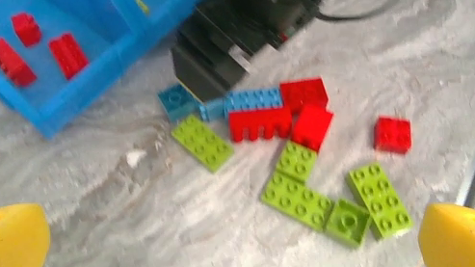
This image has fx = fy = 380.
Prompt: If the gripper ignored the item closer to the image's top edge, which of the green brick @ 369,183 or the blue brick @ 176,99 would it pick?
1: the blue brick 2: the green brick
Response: 2

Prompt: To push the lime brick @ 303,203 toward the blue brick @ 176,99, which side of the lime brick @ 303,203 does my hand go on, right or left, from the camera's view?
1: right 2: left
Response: 1

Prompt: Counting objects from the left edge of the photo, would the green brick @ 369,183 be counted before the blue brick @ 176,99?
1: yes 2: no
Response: 2

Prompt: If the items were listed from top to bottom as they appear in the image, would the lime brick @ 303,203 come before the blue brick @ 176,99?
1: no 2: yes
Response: 1

